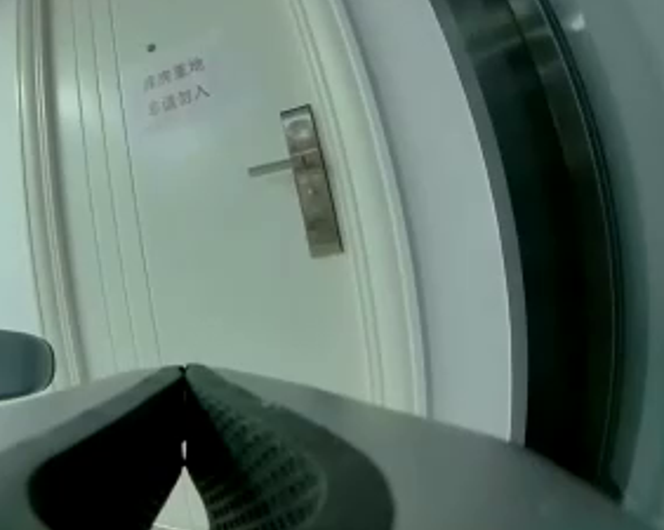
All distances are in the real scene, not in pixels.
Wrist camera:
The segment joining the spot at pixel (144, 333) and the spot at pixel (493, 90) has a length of 102 cm.
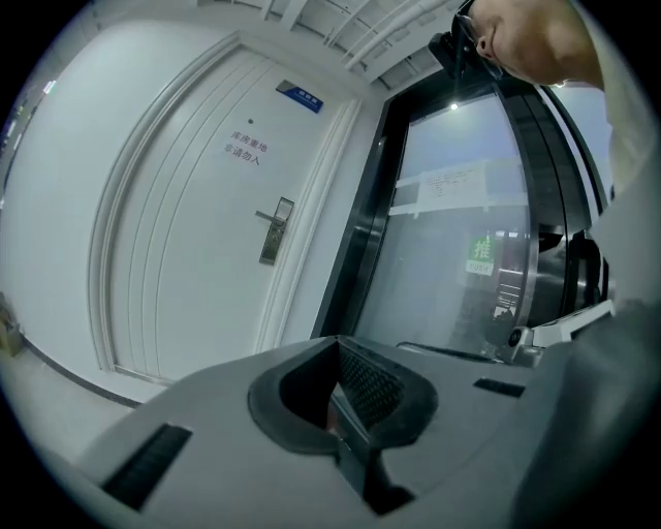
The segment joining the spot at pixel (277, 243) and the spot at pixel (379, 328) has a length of 66 cm.
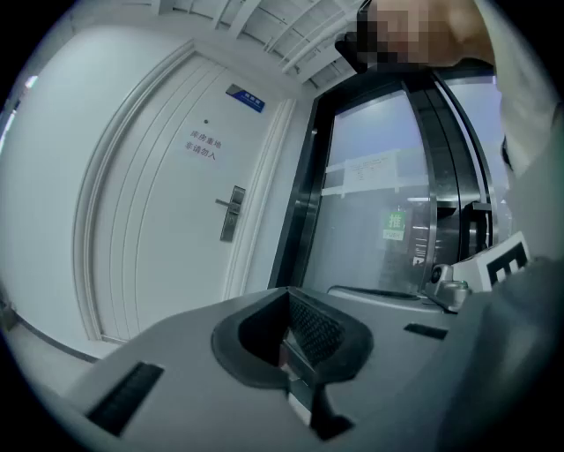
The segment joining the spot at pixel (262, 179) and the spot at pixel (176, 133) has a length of 61 cm.
